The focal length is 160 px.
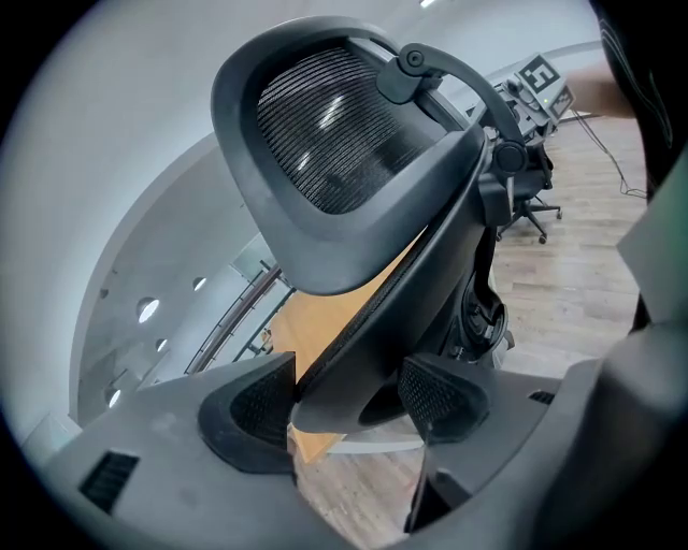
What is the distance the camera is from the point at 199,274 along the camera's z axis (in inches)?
162.99

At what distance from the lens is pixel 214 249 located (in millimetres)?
4282

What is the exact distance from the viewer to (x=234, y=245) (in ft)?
16.69

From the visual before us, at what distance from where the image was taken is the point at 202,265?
4.12m

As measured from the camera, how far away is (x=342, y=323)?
608 mm

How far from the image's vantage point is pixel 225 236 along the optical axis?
4432 mm

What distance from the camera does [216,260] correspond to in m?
4.63

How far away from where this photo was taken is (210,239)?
389.0 cm
